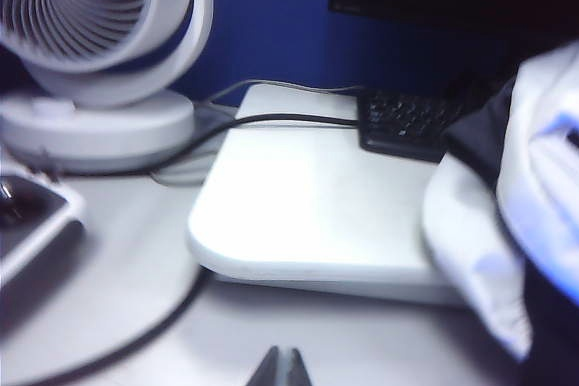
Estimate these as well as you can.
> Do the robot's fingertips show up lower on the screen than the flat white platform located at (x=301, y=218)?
yes
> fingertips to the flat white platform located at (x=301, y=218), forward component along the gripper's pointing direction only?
23.7 cm
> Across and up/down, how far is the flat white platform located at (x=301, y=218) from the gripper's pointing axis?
left by 1.5 cm, then down by 13.3 cm
